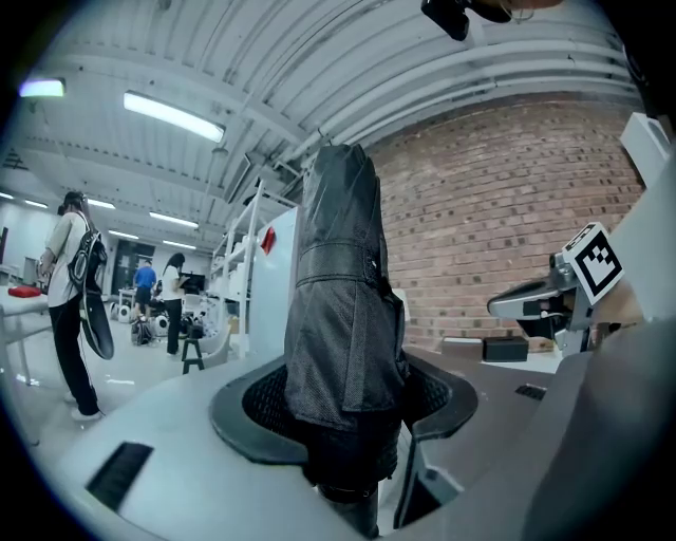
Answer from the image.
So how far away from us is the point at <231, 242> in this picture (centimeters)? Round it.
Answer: That's 165 cm.
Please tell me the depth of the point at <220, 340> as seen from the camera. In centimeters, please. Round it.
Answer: Around 100 cm.
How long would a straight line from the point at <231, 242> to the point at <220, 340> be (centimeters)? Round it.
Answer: 114 cm or so.
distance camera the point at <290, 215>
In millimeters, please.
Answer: Approximately 813 mm.
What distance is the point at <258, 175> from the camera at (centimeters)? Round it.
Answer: Estimated at 164 cm.
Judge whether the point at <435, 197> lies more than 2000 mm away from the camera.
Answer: no
